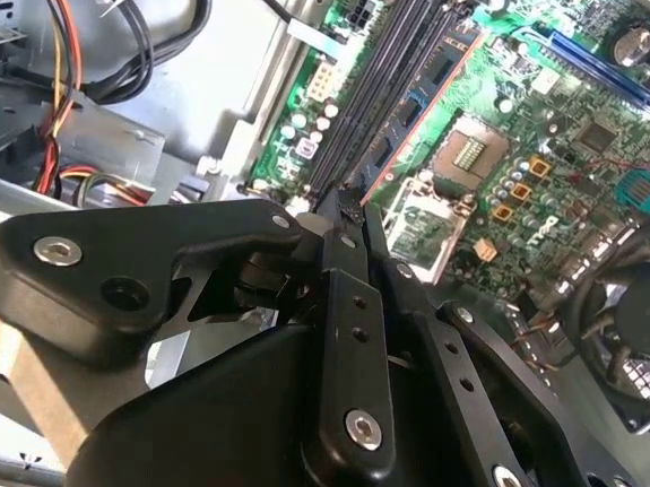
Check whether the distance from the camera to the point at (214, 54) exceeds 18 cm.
yes
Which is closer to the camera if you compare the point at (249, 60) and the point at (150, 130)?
Comparing how far the point at (249, 60) and the point at (150, 130) are from the camera, the nearer is the point at (150, 130).
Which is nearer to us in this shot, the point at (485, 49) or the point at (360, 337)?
In this photo, of the point at (485, 49) and the point at (360, 337), the one closer to the camera is the point at (360, 337).
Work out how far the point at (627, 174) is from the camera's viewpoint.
Along the camera's viewing axis, the point at (627, 174) is 29.1 cm out.
